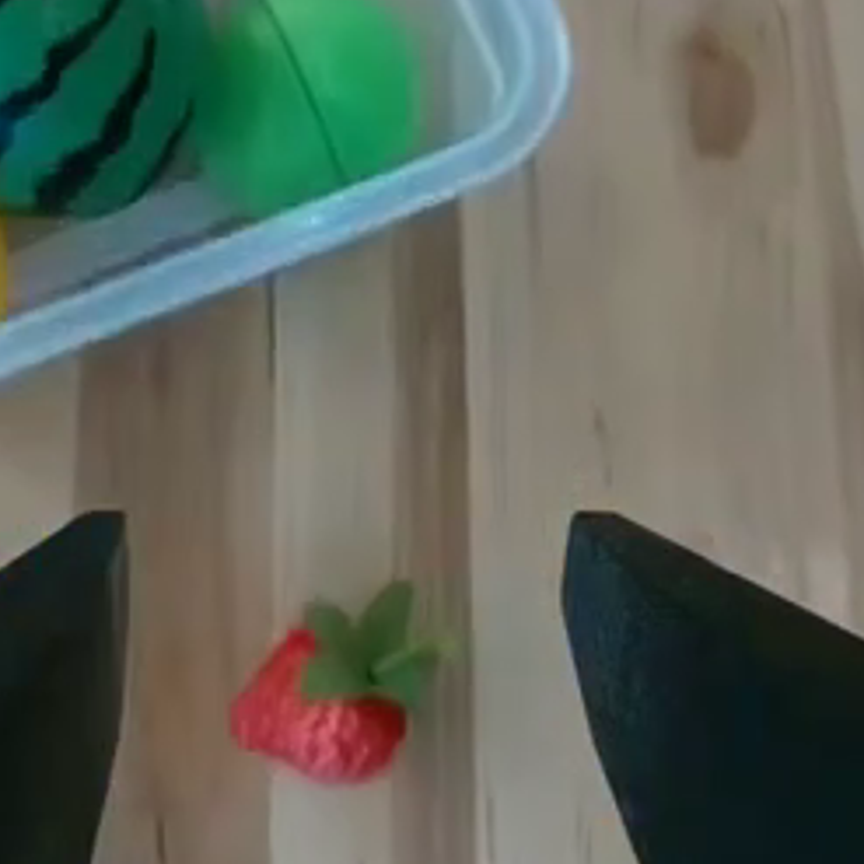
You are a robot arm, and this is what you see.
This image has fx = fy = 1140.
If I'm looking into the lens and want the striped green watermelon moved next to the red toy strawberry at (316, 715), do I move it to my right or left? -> Left.
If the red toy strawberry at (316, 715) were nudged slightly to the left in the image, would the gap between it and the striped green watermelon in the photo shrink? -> Yes.
